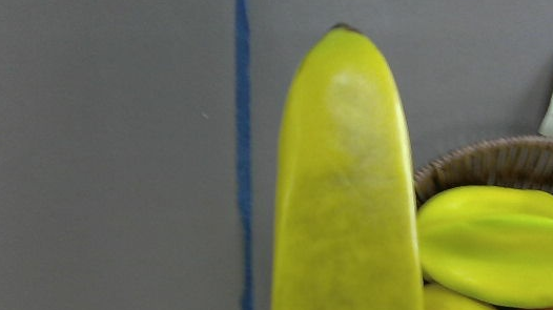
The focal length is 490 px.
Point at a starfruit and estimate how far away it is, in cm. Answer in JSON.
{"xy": [504, 246], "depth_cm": 25.3}
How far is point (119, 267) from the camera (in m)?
0.324
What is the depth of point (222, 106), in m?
0.327
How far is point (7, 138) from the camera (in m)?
0.327
